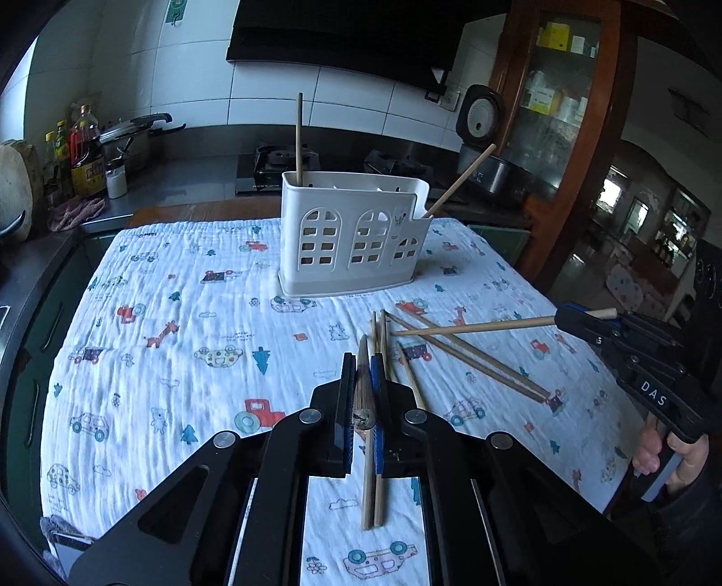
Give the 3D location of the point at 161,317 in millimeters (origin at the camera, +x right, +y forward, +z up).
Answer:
(-239, 264, -30)

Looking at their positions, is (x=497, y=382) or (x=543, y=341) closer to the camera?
(x=497, y=382)

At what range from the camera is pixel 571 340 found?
0.384 m

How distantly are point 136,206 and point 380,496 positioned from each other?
0.738m

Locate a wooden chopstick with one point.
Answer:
(363, 397)

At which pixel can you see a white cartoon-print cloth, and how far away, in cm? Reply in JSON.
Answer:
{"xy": [181, 338], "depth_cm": 25.0}

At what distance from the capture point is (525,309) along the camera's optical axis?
420mm

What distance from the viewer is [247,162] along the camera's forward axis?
80.2 centimetres

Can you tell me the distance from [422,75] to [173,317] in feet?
4.008

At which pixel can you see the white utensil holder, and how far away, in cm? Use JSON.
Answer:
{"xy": [352, 235], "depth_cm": 31.2}

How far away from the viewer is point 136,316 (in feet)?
0.830

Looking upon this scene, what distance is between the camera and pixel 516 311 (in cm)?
41.0

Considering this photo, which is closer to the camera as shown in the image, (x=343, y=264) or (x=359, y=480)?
(x=359, y=480)

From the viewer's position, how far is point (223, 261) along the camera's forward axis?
1.212ft

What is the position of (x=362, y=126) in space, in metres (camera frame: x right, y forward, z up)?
(-0.010, 1.038, 0.703)

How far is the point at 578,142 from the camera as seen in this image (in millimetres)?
740

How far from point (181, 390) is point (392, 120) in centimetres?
123.7

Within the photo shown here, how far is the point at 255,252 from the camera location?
0.401 metres

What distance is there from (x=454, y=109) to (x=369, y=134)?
47.6 centimetres

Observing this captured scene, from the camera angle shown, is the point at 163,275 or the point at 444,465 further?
the point at 163,275
